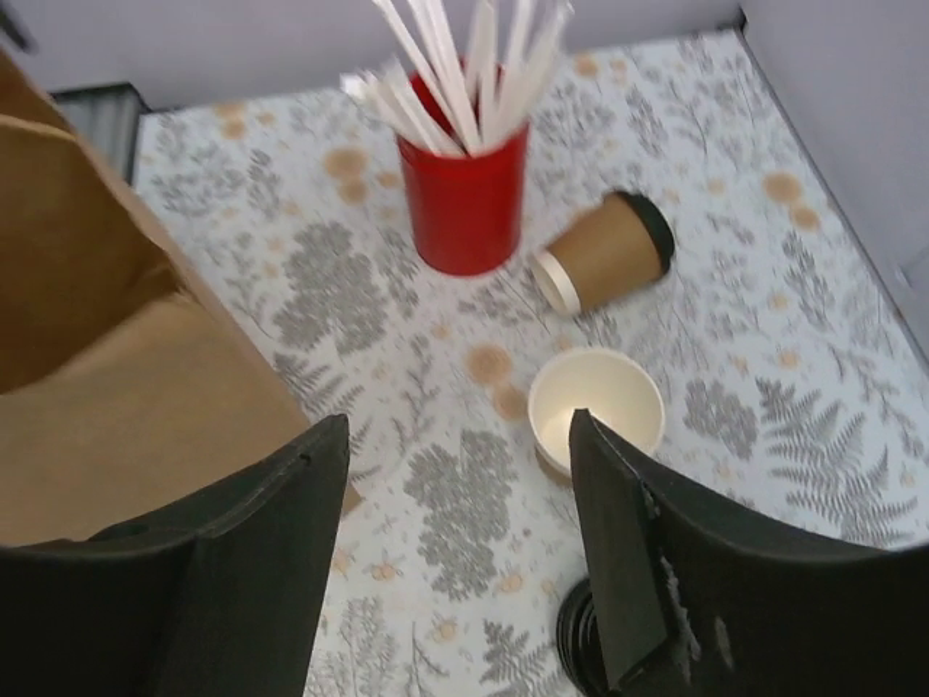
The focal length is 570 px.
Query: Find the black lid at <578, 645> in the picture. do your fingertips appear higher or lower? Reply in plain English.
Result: In the picture, the fingertips appear higher than the black lid at <578, 645>.
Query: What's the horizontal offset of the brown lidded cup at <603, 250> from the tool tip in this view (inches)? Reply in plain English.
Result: Seen from the wrist camera, the brown lidded cup at <603, 250> is offset from the fingertips by 4.4 in to the right.
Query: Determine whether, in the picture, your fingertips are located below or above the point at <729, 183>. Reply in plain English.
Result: The fingertips appear below the point at <729, 183> in the picture.
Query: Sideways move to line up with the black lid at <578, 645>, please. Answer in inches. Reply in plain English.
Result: The side offset from the fingertips to the black lid at <578, 645> works out to 2.9 in to the right.
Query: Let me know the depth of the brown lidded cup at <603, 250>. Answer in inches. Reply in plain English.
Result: In this image, the depth of the brown lidded cup at <603, 250> is roughly 18.2 in.
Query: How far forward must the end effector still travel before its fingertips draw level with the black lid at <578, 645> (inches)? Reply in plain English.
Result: Only counting the approach direction, the black lid at <578, 645> is forward of the fingertip plane by 0.3 in.
